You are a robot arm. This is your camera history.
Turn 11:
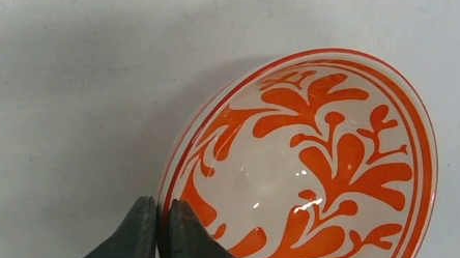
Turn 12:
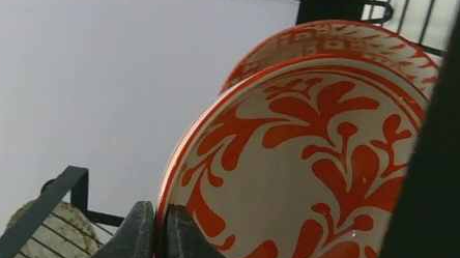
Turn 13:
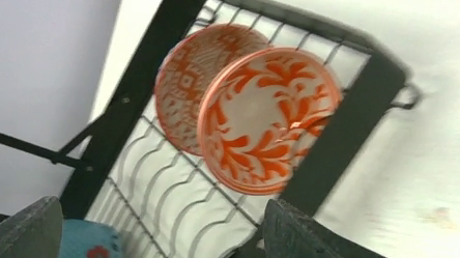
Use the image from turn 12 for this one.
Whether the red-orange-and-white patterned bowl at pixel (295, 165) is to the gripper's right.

yep

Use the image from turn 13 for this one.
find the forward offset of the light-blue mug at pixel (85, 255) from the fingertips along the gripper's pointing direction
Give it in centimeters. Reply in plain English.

About 13.8 cm along the axis.

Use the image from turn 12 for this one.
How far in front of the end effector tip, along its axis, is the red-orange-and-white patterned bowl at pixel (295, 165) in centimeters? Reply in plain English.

Looks like 1.9 cm.

